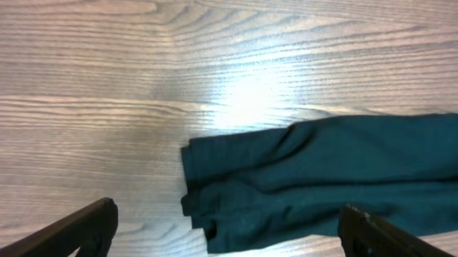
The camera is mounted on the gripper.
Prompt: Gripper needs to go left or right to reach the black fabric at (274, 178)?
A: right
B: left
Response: A

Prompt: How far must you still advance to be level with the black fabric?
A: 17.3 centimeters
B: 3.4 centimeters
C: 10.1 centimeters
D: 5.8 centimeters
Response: A

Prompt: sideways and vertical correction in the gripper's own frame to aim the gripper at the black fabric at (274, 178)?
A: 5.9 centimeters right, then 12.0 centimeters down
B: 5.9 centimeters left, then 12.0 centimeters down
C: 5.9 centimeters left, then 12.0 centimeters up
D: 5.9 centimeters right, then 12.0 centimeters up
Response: A

